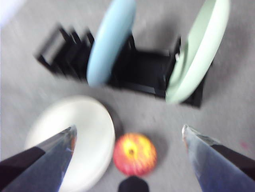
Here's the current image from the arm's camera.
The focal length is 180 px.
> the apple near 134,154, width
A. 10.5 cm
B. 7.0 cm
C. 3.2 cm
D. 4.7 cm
B
